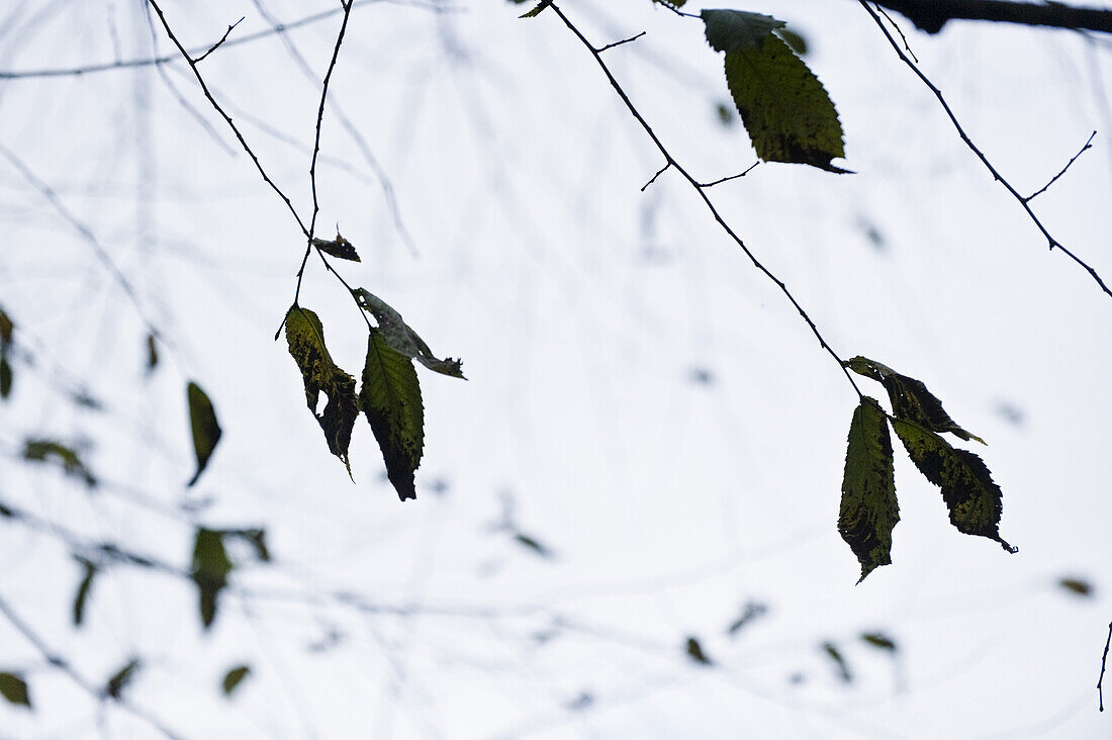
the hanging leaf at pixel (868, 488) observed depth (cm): 45.6
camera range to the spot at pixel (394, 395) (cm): 45.6
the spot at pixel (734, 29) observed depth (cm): 42.1
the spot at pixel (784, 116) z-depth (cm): 41.5
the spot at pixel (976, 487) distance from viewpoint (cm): 45.4
